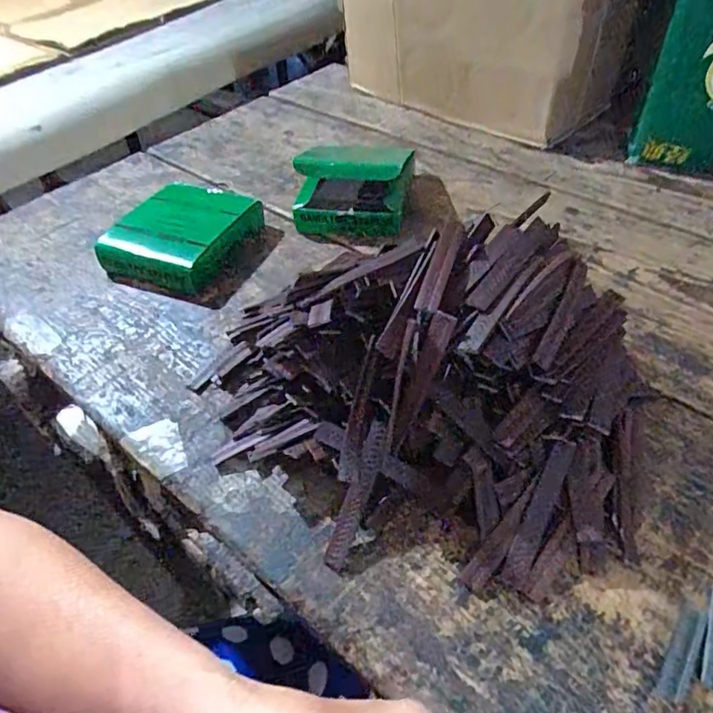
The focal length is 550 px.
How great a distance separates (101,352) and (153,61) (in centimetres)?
80.4

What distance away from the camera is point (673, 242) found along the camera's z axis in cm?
53.2

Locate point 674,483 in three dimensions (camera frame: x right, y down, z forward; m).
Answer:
(0.206, 0.082, 0.354)

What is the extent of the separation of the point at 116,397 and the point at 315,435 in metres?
0.186

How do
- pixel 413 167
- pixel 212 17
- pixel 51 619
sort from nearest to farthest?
pixel 51 619
pixel 413 167
pixel 212 17

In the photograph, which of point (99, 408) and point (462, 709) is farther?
point (99, 408)

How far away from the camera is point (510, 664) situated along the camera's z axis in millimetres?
292

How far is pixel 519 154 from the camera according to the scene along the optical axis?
653mm

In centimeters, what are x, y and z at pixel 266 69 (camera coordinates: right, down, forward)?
(-17.5, -55.7, 106.3)

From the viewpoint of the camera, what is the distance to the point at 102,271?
1.778 feet

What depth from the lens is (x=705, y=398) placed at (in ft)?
1.316

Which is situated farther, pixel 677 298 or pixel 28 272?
pixel 28 272

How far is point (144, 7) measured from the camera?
1.224 metres

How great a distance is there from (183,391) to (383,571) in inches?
8.38

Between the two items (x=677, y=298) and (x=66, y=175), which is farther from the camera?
(x=66, y=175)

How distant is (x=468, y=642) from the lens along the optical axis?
30.0 centimetres

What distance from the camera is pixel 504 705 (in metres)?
0.279

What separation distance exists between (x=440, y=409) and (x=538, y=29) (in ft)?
1.645

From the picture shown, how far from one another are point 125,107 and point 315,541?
3.233 feet

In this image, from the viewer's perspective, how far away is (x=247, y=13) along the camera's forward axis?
1.247 m

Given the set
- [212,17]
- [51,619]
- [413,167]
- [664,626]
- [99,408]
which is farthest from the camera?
[212,17]

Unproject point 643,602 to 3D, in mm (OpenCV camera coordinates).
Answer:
(160, 137, 306)
